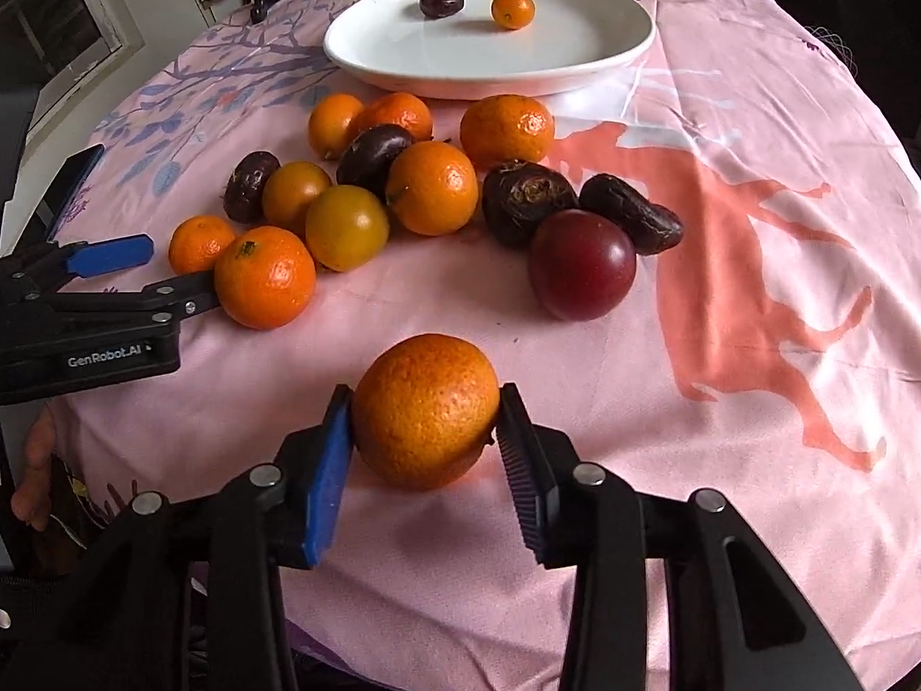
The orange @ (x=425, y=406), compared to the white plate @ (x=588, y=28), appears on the left side in the image.
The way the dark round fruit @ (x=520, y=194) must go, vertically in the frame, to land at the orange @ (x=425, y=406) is down.
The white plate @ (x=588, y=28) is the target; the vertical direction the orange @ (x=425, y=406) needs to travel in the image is up.
